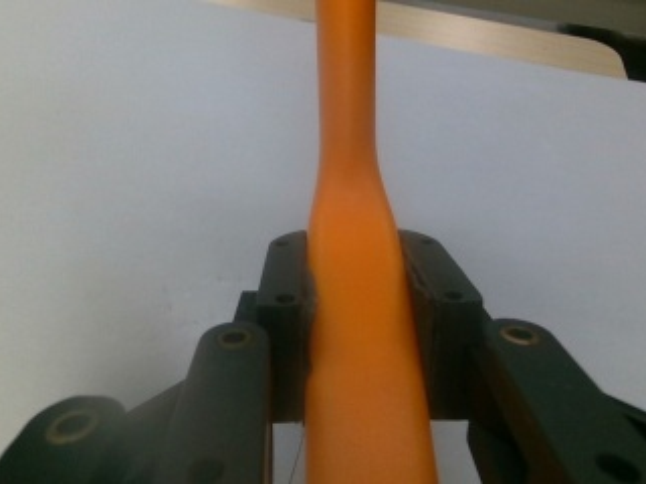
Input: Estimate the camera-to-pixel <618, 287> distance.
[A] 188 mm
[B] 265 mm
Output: A
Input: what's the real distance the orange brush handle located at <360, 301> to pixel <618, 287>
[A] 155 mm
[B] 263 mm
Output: A
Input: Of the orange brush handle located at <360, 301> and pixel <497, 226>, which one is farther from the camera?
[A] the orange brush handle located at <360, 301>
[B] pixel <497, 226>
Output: B
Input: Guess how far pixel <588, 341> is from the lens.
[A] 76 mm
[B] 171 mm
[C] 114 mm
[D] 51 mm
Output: B
